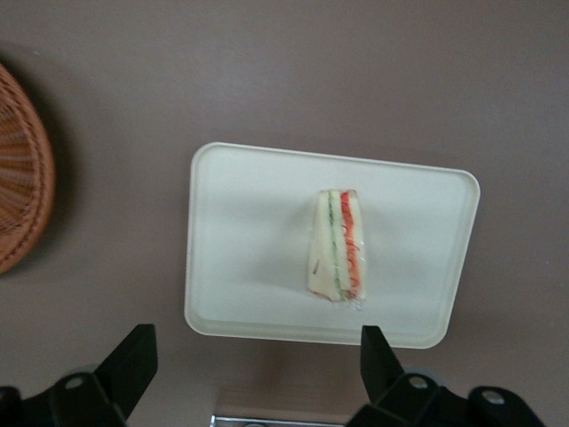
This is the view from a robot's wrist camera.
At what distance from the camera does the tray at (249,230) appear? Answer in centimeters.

about 46.6 cm

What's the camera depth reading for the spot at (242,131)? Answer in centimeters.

about 43.7 cm

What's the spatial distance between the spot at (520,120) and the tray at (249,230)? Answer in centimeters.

about 38.1 cm

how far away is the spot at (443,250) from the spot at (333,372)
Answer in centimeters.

about 24.4 cm

